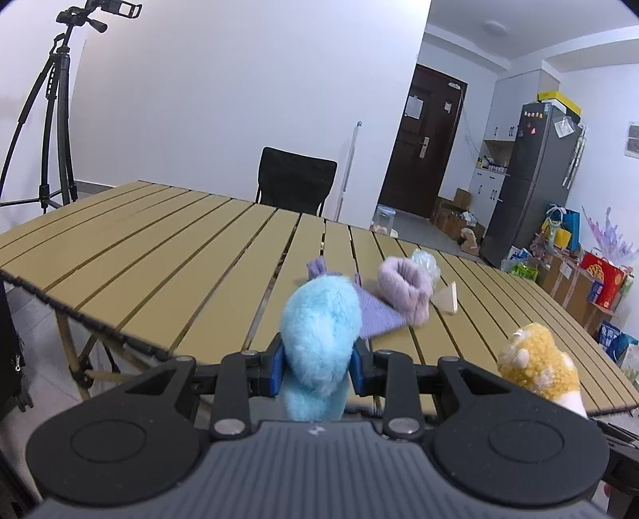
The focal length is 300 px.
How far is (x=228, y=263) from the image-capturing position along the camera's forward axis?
0.397 metres

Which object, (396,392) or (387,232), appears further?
(387,232)

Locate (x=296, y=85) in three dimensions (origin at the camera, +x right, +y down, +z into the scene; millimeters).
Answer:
(-132, -1121, 1597)

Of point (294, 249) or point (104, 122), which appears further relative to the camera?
point (104, 122)

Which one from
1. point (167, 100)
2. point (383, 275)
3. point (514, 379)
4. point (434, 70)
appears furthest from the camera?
point (434, 70)

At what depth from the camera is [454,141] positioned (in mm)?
3702

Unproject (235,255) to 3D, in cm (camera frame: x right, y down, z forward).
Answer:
(-12.0, -1.6, 42.4)

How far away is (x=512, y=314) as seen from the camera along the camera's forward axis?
0.470m

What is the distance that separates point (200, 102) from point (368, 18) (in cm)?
122.2

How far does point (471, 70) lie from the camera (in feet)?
10.641

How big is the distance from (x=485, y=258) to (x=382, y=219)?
5.462ft

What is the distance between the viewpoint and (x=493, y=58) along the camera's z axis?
288.5 cm

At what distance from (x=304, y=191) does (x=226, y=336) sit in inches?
47.31

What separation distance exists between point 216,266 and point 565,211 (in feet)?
9.331

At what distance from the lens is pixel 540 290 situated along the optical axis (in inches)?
26.65

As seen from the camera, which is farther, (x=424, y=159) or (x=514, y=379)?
(x=424, y=159)

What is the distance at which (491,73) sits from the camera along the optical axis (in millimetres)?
3206

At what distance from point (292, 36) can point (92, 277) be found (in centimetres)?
188.3

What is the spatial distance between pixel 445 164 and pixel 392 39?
109.36 inches

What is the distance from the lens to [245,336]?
27.1 cm

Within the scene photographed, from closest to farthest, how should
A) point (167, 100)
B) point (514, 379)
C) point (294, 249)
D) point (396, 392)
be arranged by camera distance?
1. point (396, 392)
2. point (514, 379)
3. point (294, 249)
4. point (167, 100)

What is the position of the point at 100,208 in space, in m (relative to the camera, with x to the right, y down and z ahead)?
(-0.430, -0.116, 0.467)

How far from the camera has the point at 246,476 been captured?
43 millimetres
